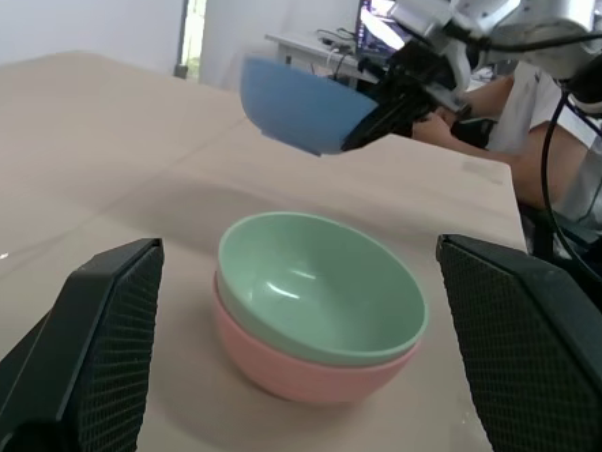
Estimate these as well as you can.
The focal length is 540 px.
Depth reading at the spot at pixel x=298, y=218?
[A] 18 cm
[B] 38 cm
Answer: [B] 38 cm
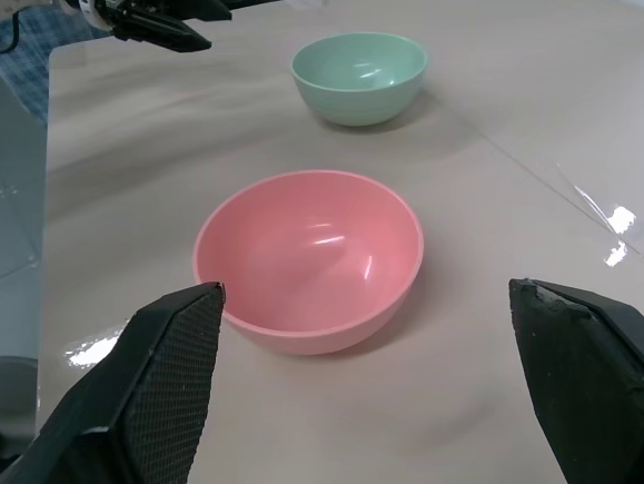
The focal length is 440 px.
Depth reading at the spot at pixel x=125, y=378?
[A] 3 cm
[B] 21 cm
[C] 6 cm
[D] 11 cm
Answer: [C] 6 cm
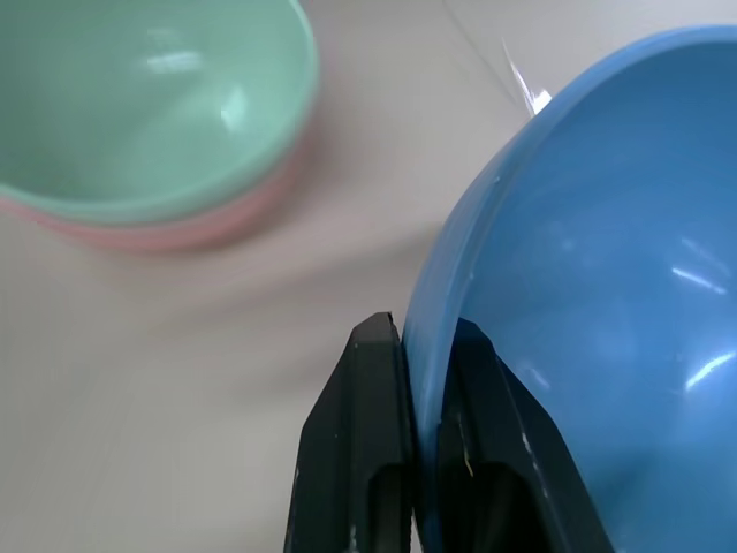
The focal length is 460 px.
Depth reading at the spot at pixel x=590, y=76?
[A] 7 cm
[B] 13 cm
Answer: [A] 7 cm
